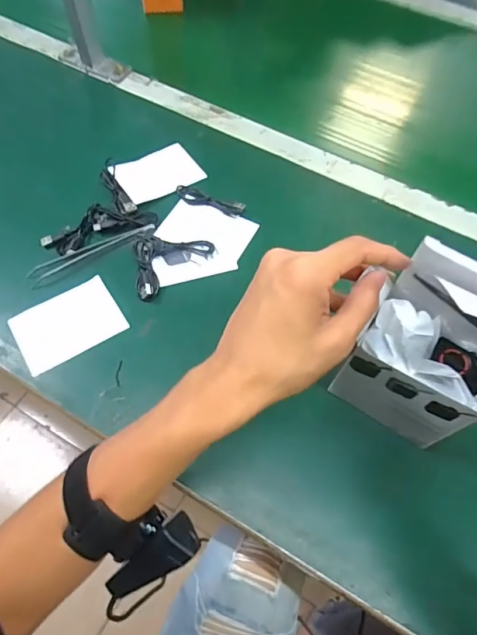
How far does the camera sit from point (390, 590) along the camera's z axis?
0.39 m

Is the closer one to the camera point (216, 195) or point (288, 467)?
point (288, 467)

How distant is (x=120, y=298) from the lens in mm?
446

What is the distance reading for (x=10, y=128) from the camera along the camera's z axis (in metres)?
0.57

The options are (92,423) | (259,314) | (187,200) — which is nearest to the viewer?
(259,314)

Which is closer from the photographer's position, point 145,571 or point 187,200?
point 145,571

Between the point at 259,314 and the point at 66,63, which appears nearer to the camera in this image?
the point at 259,314

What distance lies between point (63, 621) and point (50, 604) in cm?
77.2

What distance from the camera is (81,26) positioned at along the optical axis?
58.0cm

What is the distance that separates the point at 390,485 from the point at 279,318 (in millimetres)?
258

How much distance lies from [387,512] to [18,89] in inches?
27.21

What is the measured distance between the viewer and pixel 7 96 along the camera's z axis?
1.936ft

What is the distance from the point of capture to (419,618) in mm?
374

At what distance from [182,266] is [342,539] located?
32.3 cm

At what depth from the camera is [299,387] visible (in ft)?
0.92

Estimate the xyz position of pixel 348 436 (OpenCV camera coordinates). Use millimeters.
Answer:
(115, 124, 459)

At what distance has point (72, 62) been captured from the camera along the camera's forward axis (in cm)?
62.9

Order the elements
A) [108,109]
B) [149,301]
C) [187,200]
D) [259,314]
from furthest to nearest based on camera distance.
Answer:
[108,109]
[187,200]
[149,301]
[259,314]

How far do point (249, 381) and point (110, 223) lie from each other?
0.30 metres

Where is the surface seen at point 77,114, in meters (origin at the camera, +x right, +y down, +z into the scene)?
(-0.217, -0.273, 0.591)

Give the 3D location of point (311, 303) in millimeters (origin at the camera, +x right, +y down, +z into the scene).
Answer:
(45, -9, 270)

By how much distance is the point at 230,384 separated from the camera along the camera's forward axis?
27.7 cm

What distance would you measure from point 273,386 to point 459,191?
2.124 ft
